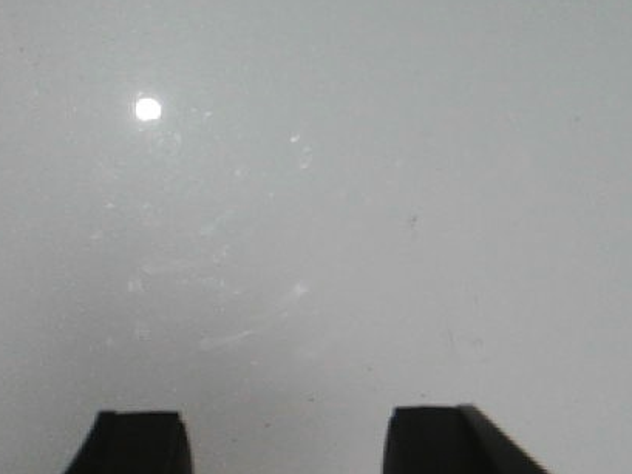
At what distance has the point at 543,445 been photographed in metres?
0.320

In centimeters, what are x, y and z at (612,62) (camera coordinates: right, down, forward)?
(15.2, -9.0, 40.8)

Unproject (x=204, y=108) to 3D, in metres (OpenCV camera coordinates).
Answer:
(-0.053, -0.061, 0.364)

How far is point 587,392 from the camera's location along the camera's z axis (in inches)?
13.08

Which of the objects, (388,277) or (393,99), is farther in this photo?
(393,99)

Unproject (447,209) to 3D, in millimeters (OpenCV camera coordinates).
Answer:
(61, -13, 359)

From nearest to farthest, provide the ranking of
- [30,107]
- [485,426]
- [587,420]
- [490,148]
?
[485,426], [587,420], [30,107], [490,148]

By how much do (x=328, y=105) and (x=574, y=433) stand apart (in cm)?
18.5

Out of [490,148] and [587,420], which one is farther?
[490,148]

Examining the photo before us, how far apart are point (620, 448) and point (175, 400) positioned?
185mm

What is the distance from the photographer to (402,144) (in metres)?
0.371

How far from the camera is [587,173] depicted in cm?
37.8

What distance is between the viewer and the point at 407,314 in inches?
13.20

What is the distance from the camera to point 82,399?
0.301m

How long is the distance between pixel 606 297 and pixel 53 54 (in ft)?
0.925

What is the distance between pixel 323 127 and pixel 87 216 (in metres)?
0.119

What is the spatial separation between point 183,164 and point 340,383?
0.406 feet

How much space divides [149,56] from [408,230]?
152mm

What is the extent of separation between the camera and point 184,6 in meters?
0.387

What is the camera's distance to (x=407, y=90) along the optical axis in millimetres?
384

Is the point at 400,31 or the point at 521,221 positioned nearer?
the point at 521,221

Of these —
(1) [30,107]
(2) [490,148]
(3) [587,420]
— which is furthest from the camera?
(2) [490,148]

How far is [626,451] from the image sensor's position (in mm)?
324
